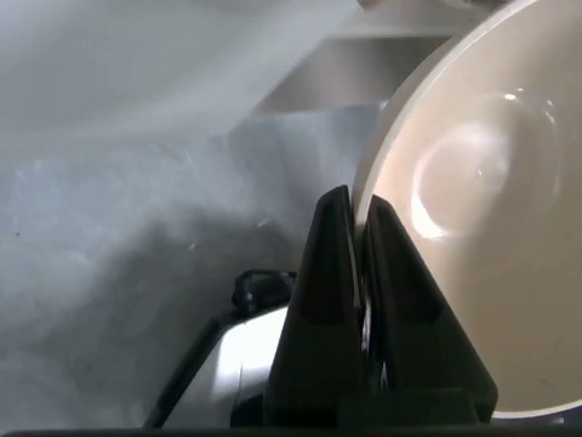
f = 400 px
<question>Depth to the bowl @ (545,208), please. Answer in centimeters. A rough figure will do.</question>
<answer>about 17 cm</answer>
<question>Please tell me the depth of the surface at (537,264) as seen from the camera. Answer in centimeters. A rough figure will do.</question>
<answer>about 17 cm</answer>
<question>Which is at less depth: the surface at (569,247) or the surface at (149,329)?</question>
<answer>the surface at (569,247)</answer>
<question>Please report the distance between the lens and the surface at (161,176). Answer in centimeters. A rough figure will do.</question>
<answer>about 69 cm</answer>
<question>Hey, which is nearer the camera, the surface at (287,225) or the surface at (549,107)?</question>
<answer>the surface at (549,107)</answer>
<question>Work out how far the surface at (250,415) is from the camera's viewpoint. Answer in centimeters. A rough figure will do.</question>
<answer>about 50 cm</answer>
